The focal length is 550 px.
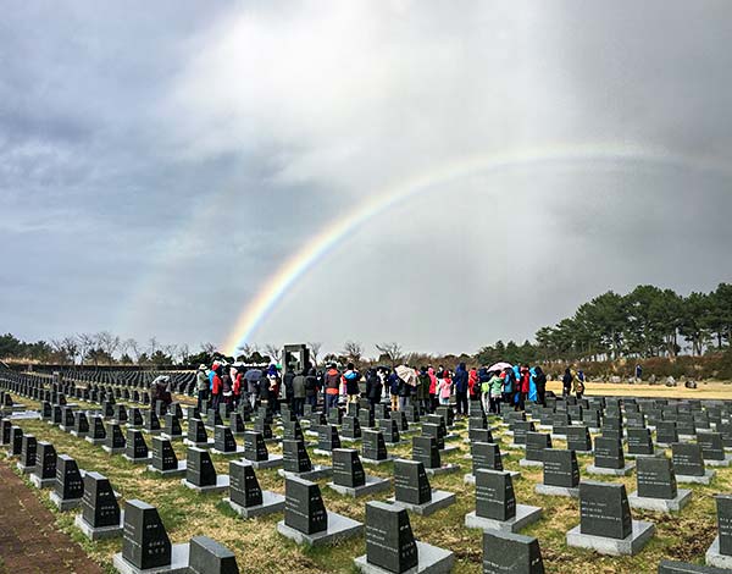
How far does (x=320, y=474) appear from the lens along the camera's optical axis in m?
10.5

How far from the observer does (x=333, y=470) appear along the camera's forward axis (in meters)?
9.58

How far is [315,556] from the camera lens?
6512 millimetres

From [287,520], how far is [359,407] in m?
12.1

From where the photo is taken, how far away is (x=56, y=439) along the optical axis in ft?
48.2

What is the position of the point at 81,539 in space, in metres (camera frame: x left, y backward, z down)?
(3.69, -7.14, 3.26)

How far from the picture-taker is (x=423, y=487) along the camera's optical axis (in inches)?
324

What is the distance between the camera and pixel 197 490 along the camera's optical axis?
369 inches

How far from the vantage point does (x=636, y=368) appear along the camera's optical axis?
4391cm

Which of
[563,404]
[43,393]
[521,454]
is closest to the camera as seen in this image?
[521,454]

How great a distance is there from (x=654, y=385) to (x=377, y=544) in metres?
40.4

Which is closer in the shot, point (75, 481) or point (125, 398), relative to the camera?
point (75, 481)

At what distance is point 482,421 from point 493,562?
10.1m

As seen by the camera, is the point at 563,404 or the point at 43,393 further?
the point at 43,393

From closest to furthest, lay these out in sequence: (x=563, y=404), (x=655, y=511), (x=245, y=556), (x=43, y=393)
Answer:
1. (x=245, y=556)
2. (x=655, y=511)
3. (x=563, y=404)
4. (x=43, y=393)

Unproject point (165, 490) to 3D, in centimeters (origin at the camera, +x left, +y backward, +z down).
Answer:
(349, -958, 353)

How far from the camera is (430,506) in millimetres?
8086

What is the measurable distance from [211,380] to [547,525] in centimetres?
1503

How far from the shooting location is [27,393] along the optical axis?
1111 inches

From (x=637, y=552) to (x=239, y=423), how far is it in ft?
37.6

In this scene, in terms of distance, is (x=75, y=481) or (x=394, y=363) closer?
(x=75, y=481)

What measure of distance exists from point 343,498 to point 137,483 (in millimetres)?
4009

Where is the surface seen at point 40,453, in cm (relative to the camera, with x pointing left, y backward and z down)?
(587, -995, 301)
